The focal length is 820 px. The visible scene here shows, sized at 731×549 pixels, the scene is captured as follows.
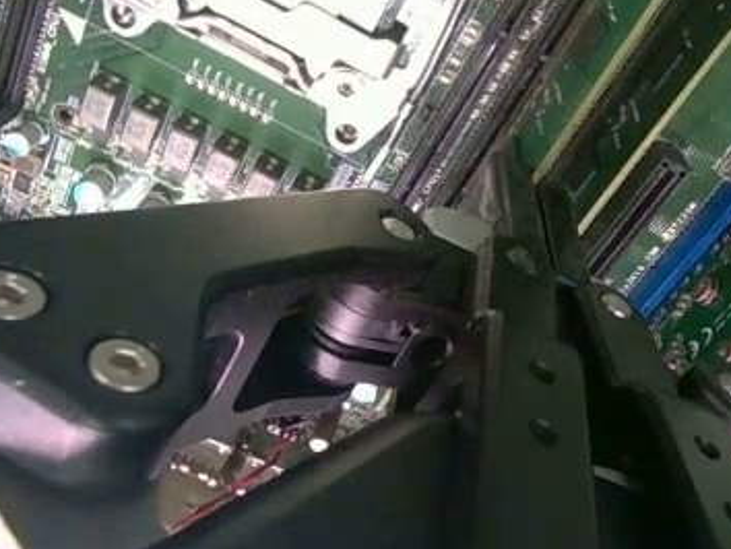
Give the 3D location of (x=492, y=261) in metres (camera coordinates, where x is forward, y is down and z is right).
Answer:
(0.127, -0.002, 0.020)

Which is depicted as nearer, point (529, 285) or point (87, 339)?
point (87, 339)

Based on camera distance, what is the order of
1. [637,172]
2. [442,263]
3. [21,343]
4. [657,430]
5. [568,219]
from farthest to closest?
[637,172] > [568,219] > [442,263] > [657,430] > [21,343]

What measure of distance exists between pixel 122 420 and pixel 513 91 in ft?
0.442

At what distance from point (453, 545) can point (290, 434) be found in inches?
6.91

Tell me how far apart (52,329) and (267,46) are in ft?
0.398

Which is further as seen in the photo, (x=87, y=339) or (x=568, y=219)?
(x=568, y=219)

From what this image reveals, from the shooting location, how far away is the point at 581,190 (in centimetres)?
17.4

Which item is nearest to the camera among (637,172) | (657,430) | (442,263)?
(657,430)

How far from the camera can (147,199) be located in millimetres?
214

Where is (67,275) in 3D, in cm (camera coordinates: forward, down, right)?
(8.2, 0.0, -2.8)

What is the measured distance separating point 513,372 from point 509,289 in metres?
0.029

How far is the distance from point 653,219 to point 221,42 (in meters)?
0.110

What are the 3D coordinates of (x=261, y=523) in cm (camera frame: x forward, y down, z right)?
(7.0, 2.1, -0.8)

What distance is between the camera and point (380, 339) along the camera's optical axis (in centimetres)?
11.5

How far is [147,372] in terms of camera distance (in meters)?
0.075

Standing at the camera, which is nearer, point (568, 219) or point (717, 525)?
point (717, 525)

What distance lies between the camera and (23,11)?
7.51 inches

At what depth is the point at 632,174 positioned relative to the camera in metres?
0.184

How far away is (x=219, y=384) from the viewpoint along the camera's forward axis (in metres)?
0.102

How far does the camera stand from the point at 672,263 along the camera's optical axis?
7.65 inches

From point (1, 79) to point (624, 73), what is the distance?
0.144 meters

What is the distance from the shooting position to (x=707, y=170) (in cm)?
18.6
